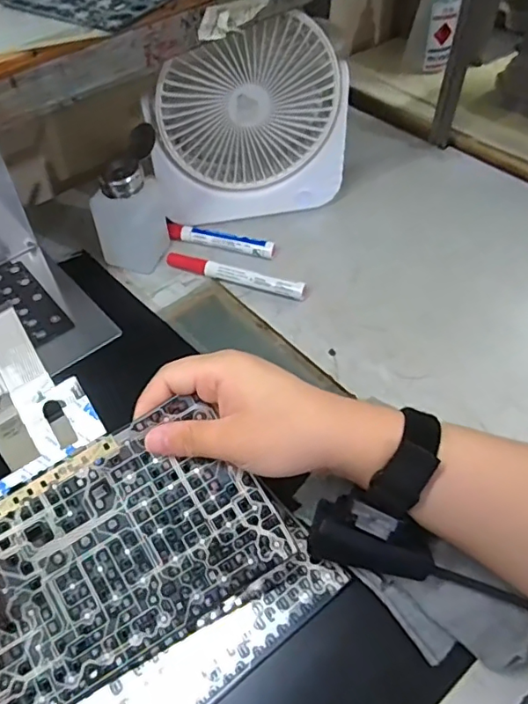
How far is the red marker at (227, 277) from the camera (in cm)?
51.1
